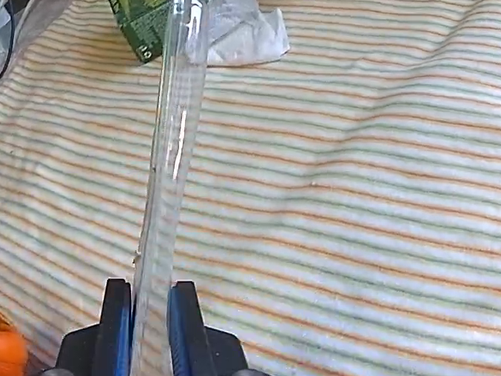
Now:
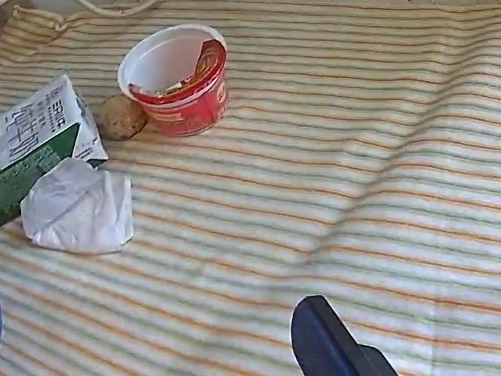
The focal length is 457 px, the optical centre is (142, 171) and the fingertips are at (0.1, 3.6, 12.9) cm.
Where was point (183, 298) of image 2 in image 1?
[345, 82]
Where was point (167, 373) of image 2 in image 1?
[345, 132]
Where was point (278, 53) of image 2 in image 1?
out of view
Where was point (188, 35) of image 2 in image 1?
out of view
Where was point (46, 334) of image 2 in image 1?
[221, 125]
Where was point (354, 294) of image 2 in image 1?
[476, 66]
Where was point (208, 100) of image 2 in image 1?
out of view
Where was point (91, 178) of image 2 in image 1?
[250, 5]
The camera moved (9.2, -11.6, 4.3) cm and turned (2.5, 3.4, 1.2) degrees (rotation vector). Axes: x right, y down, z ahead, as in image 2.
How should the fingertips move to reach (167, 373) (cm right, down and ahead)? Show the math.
In image 1: (345, 132)
Lens distortion: too large to triangulate
Depth by eye ≈ 21.4 cm
Right of the camera ≈ 1.3 cm
Down from the camera ≈ 10.2 cm
Offset = (right, down, depth) − fingertips = (1.3, 10.2, 21.4) − (0.1, 3.6, 12.9) = (1.2, 6.6, 8.5) cm
Between the fingers? no
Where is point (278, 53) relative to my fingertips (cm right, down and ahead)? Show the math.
In image 1: out of view, so can't triangulate
Depth by eye ≈ 31.5 cm
Right of the camera ≈ 9.9 cm
Down from the camera ≈ -8.6 cm
Offset = (right, down, depth) − fingertips = (9.9, -8.6, 31.5) − (0.1, 3.6, 12.9) = (9.8, -12.2, 18.6) cm
Between the fingers? no
